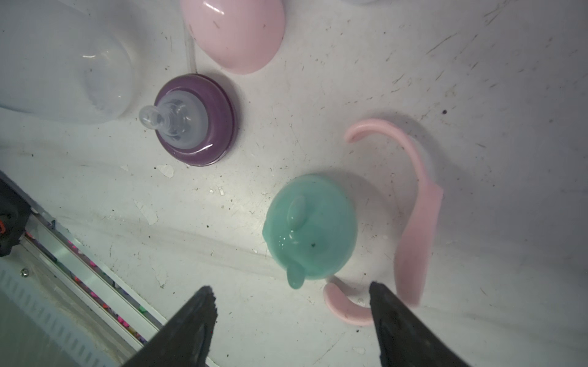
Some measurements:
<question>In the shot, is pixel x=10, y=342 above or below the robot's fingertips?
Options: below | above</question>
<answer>below</answer>
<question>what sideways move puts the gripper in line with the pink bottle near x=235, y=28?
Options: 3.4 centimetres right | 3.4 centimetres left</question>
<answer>3.4 centimetres left</answer>
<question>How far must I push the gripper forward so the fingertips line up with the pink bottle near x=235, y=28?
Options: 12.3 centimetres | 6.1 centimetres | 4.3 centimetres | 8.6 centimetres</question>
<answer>8.6 centimetres</answer>
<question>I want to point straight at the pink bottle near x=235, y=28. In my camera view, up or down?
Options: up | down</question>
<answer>up</answer>
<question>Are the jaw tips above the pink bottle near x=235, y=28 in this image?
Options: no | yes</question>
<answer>no</answer>
